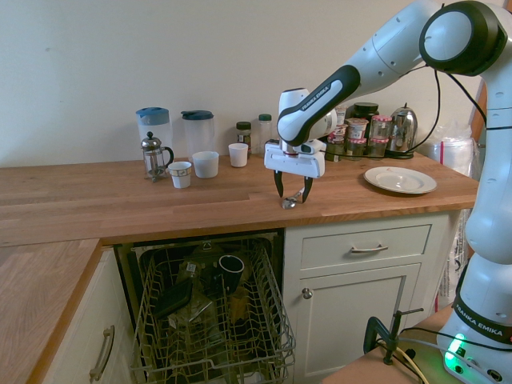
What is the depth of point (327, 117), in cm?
83.3
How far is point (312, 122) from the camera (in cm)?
75.8
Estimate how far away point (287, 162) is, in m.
0.994
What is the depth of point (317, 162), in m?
0.927
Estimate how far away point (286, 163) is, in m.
0.997
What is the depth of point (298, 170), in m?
0.981
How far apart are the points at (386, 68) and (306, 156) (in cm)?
34.3
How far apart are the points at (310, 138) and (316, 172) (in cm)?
15.4
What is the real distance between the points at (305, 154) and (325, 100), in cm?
23.7
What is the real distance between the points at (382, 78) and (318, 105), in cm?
14.3
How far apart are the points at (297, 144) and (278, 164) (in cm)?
20.9
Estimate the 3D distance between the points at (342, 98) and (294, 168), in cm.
32.8
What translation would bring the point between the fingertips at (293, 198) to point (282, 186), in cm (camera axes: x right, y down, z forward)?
-3.4, -4.0, 0.7
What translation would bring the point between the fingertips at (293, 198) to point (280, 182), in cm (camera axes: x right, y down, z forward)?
-4.3, -5.0, -0.8
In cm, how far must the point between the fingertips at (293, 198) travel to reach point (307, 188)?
7.7
